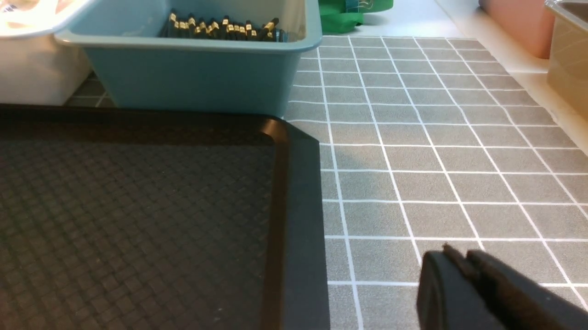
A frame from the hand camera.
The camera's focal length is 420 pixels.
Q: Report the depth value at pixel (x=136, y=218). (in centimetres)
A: ~29.5 centimetres
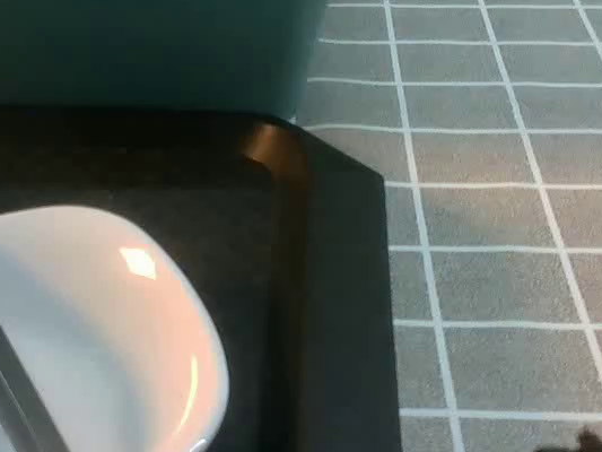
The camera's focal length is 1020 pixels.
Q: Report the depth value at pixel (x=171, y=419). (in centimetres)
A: ~25.6 centimetres
